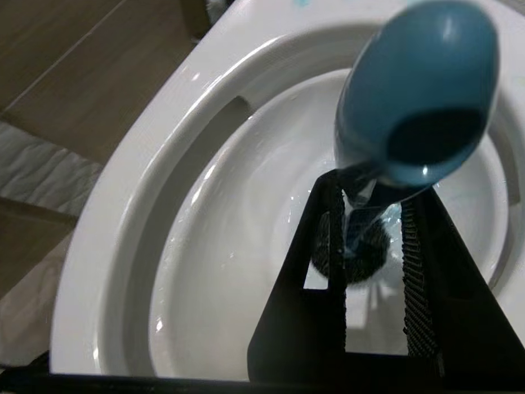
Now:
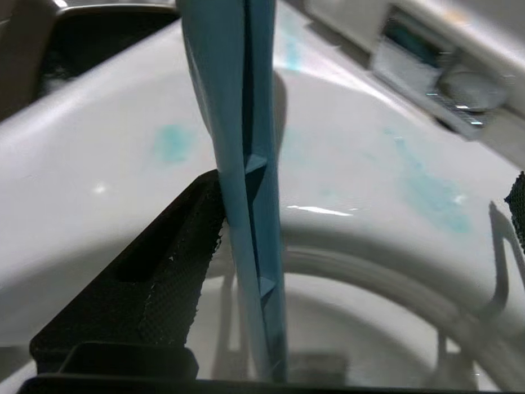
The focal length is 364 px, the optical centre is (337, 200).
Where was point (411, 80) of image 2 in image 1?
out of view
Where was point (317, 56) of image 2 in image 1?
out of view
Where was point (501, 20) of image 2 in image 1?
out of view
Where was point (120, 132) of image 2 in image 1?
out of view
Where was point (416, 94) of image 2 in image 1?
out of view
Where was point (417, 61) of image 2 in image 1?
out of view
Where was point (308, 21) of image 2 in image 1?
out of view
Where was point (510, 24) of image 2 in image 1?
out of view
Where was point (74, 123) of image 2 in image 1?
out of view
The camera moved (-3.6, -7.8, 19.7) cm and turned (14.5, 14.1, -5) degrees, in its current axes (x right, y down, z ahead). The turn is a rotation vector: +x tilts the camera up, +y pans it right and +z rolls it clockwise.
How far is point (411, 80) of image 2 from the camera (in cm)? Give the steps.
Match in image 1: out of view, so can't triangulate
Depth by eye ~ 15.8 cm
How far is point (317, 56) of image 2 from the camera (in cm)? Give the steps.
Match in image 1: out of view, so can't triangulate
Depth by eye ~ 17.4 cm
